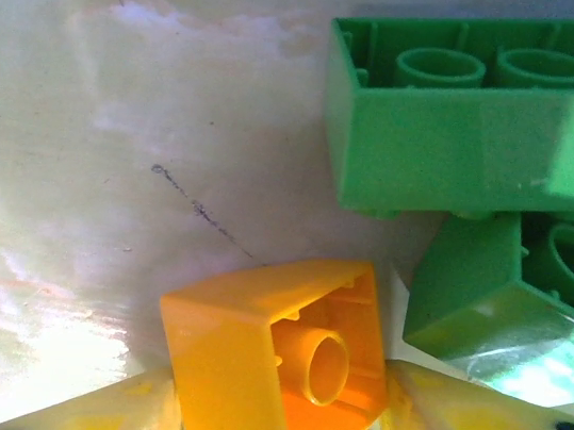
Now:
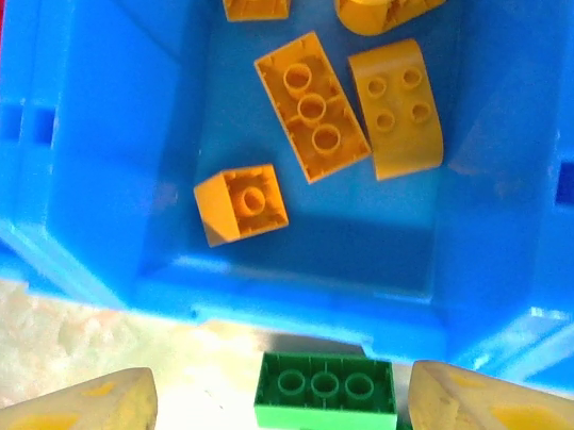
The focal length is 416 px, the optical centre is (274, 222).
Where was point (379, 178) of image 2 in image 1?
out of view
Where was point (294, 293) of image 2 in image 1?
out of view
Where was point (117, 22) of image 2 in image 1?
out of view
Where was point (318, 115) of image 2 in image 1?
out of view
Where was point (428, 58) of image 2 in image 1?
out of view
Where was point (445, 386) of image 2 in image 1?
on the gripper
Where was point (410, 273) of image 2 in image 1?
out of view
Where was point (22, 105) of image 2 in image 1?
out of view
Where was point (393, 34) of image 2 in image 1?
out of view
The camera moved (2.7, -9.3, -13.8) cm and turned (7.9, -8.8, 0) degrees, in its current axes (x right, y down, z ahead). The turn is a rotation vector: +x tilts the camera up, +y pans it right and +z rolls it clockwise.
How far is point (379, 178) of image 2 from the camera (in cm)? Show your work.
Same point in image 1: out of view, so can't triangulate
Estimated depth ≈ 20.6 cm
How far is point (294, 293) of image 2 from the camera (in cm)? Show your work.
Same point in image 1: out of view, so can't triangulate
Estimated depth ≈ 17.8 cm
